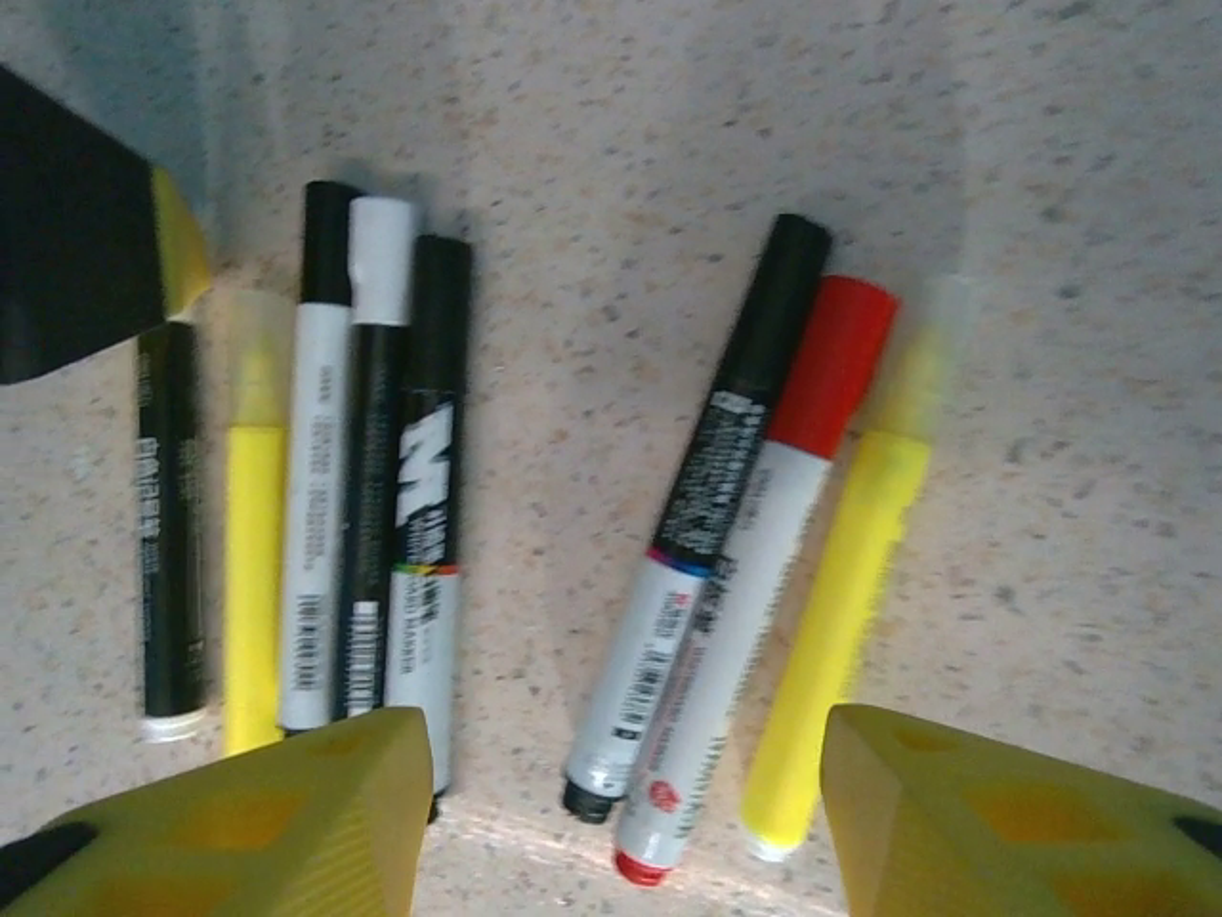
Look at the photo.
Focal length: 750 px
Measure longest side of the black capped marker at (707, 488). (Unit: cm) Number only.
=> 14.5
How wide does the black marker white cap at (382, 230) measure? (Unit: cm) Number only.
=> 1.5
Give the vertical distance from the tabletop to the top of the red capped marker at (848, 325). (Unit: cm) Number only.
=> 1.6
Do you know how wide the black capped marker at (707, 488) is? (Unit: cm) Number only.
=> 1.5
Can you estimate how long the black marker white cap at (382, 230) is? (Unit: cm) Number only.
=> 3.1
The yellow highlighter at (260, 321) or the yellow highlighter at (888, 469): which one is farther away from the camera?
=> yellow highlighter at (260, 321)
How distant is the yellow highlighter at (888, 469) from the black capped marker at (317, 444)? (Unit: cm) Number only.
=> 13.6
